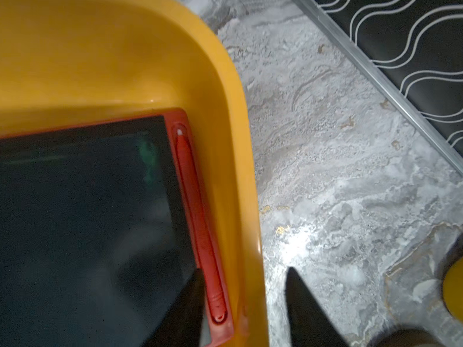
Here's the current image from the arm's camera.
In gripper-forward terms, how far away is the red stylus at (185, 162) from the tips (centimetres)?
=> 6.4
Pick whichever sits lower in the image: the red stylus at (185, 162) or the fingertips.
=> the fingertips
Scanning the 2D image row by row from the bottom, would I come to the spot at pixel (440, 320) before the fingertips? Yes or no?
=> yes
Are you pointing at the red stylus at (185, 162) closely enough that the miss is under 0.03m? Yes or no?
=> no
